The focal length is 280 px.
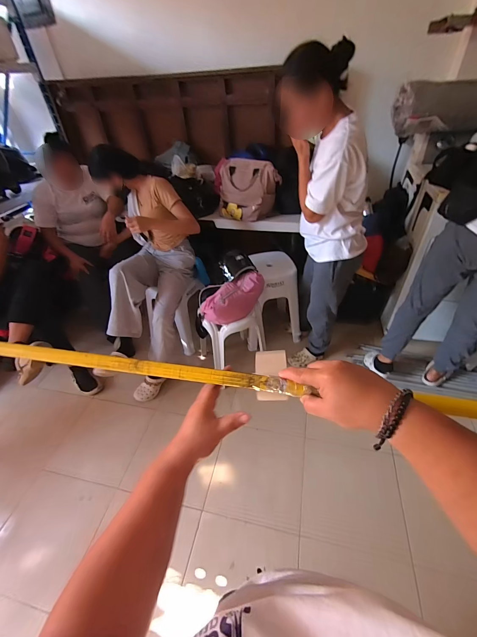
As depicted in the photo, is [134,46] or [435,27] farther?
[134,46]

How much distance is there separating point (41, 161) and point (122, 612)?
198.2 cm

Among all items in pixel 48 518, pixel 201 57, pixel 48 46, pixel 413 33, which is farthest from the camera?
pixel 201 57

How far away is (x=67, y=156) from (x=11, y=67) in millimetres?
829

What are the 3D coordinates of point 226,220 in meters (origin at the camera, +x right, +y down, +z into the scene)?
(-0.068, -0.551, 1.596)

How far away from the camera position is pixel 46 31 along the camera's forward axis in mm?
1774

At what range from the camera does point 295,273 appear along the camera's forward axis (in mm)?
1581

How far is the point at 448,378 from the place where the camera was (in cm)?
156.5

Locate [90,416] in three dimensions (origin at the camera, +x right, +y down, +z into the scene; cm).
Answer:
(-79.3, 52.7, 151.9)

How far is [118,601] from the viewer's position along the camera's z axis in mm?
269

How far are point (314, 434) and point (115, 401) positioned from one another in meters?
1.079

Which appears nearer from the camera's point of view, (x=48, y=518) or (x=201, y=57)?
(x=48, y=518)

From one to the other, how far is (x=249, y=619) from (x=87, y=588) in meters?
0.153

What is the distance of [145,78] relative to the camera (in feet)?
5.699

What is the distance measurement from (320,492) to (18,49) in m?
2.960

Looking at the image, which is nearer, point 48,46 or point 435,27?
point 435,27

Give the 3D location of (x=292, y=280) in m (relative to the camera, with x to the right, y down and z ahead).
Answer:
(0.305, -0.211, 1.595)

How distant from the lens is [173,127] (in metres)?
1.910

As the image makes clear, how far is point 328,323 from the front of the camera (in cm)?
150.4

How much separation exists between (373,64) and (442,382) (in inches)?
74.66

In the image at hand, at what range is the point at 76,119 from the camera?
1965 mm

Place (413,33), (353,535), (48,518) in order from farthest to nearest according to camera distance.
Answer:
(413,33) > (48,518) > (353,535)

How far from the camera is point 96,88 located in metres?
1.865
